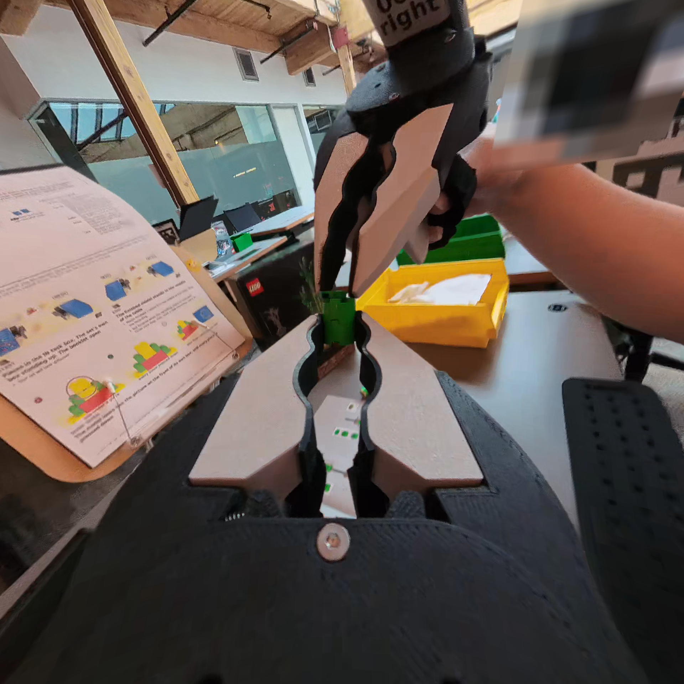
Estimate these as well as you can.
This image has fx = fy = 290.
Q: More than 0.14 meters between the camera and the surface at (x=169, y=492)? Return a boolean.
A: false
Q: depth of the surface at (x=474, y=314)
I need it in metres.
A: That's 0.52 meters.
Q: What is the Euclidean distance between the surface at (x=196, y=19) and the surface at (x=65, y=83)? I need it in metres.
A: Straight line: 2.39 meters.
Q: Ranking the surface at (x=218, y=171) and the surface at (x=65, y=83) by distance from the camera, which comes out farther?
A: The surface at (x=218, y=171) is further.
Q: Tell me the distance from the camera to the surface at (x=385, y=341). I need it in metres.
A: About 0.11 meters from the camera.
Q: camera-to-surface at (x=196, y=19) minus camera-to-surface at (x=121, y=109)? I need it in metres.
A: Just about 0.64 meters.
